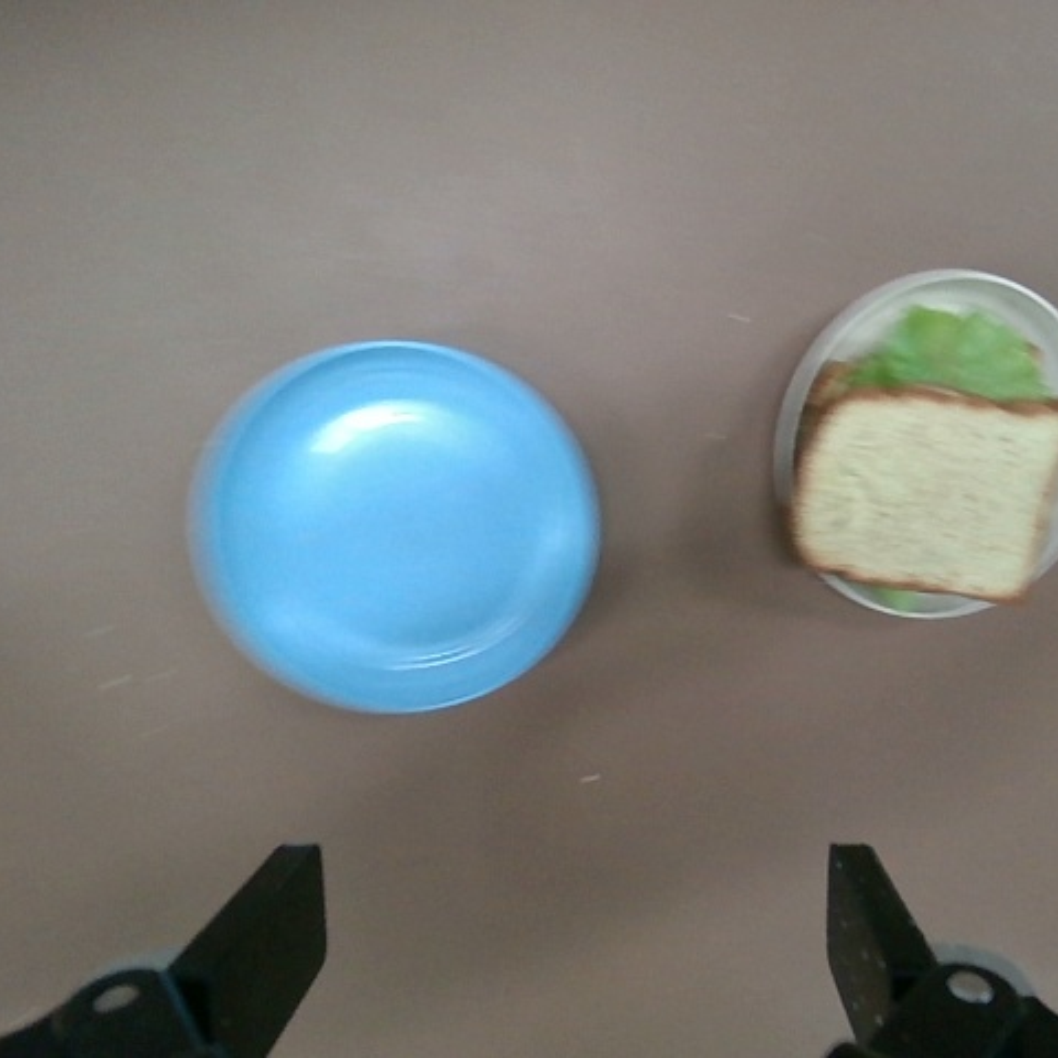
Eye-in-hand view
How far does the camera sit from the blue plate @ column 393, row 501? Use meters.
The camera is 0.461 meters from the blue plate @ column 393, row 501.

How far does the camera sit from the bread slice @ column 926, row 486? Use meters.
The camera is 0.453 meters from the bread slice @ column 926, row 486.

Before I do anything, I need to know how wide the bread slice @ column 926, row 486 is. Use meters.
Close to 0.138 meters.

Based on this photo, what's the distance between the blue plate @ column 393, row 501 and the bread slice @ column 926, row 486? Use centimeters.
Straight line: 28.6 centimeters.

